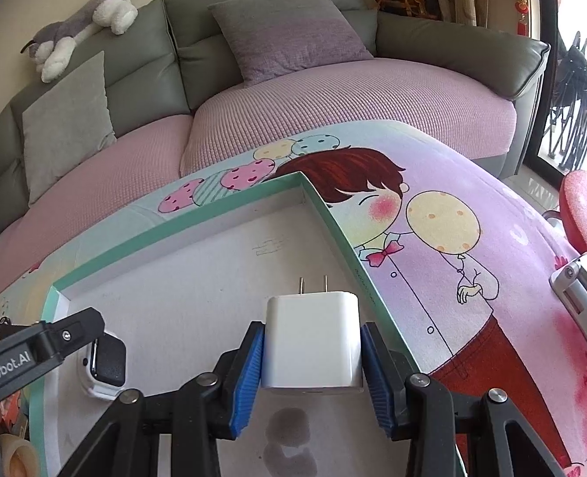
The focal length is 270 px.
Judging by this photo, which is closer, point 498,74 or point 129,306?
point 129,306

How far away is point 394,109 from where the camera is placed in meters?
0.416

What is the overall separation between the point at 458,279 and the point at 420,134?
0.230 metres

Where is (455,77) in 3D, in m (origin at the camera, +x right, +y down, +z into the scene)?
(0.396, -0.420, 0.503)

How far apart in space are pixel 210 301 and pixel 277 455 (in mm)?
113

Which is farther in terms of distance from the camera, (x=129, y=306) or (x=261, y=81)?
(x=261, y=81)

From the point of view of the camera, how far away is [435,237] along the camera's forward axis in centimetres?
17.3

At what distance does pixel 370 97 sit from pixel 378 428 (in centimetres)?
49.5

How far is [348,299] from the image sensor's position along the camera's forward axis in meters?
0.111

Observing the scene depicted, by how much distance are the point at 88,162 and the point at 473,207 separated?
0.859 metres

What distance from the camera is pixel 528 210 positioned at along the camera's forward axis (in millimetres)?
178

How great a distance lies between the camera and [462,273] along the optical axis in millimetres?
149

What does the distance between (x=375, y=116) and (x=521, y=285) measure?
363 mm

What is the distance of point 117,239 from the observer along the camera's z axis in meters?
0.275

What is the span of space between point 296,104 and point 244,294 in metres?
0.386

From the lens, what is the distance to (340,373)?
3.59 inches

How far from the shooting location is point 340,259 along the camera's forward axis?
0.576ft

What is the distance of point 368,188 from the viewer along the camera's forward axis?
22.7 cm

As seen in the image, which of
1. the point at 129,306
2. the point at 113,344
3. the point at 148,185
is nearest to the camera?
the point at 113,344

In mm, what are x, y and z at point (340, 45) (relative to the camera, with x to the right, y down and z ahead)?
(130, -589, 658)

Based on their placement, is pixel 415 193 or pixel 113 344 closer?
pixel 113 344

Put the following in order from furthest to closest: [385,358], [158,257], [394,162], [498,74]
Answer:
[498,74] → [394,162] → [158,257] → [385,358]

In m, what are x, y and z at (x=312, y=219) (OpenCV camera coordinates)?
(0.015, -0.015, 0.214)
